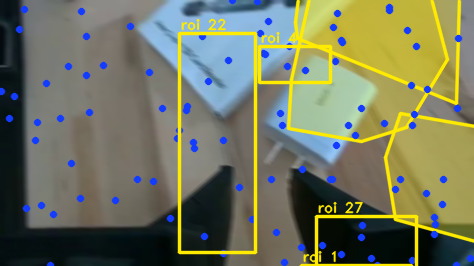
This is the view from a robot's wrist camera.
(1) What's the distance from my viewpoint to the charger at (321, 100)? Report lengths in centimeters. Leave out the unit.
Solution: 11.4
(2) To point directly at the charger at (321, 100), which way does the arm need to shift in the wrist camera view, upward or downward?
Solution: up
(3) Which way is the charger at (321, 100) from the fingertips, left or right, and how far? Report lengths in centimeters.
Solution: right: 2.7
